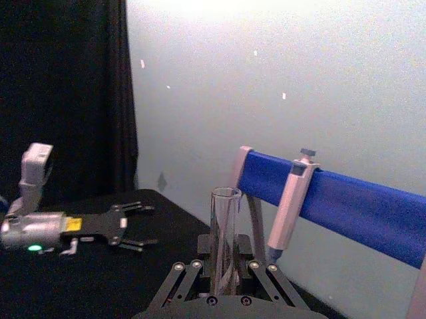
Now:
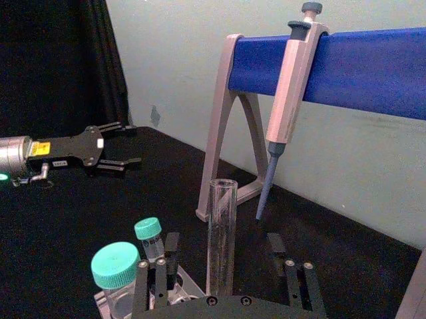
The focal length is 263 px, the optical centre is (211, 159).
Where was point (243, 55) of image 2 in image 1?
[253, 165]
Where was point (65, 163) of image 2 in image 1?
[92, 239]
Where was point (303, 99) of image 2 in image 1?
[299, 215]
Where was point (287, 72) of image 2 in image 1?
[288, 197]
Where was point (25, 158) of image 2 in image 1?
[60, 233]
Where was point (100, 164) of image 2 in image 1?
[122, 243]
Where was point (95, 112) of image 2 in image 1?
[105, 170]
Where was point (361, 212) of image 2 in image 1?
[346, 307]
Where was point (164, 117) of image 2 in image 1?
[170, 185]
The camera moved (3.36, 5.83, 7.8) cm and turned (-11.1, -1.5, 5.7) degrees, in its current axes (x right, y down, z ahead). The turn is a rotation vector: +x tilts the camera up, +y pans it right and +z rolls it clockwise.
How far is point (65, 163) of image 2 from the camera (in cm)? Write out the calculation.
In image 1: (92, 239)
Lens distortion: small
Corrected for the turn = (92, 239) rotated by (11.1, 1.5, -5.7) degrees = (111, 196)
Parallax in x = 111 - 65 = 46 px
Pixels from centre = 111 - 211 = -100 px
Depth = (focal length * move right - pixels from centre * move ahead) / parallax = (263 * 3.36 - (-100) * 7.8) / 46 = (883.68 - (-780)) / 46 = 1663.68 / 46 = 36.2 cm
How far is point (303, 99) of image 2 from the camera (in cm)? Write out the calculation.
In image 1: (299, 215)
Lens distortion: small
Corrected for the turn = (299, 215) rotated by (11.1, 1.5, -5.7) degrees = (308, 154)
Parallax in y = 154 - 99 = 55 px
Pixels from centre = 154 - 159 = -5 px
Depth = (focal length * move down - pixels from centre * move ahead) / parallax = (263 * 5.83 - (-5) * 7.8) / 55 = (1533.29 - (-39)) / 55 = 1572.29 / 55 = 28.6 cm
